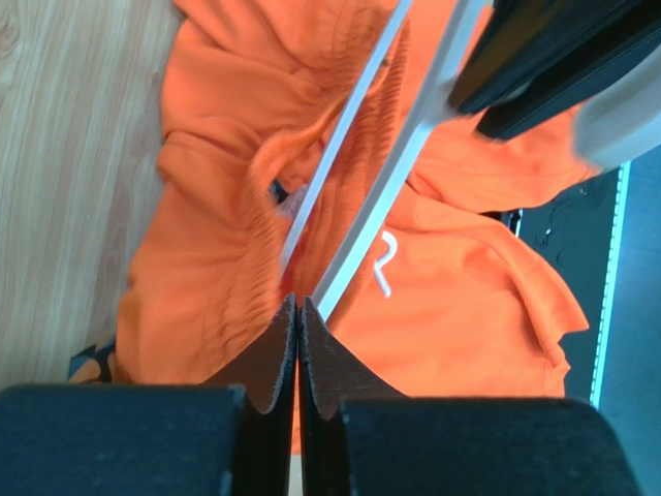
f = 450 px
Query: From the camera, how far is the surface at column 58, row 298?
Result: 28.8 cm.
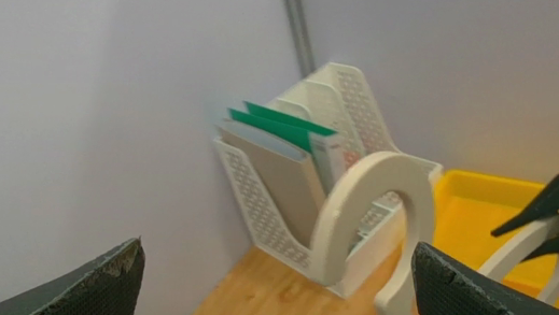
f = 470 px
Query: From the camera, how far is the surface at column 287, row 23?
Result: 97.3 cm.
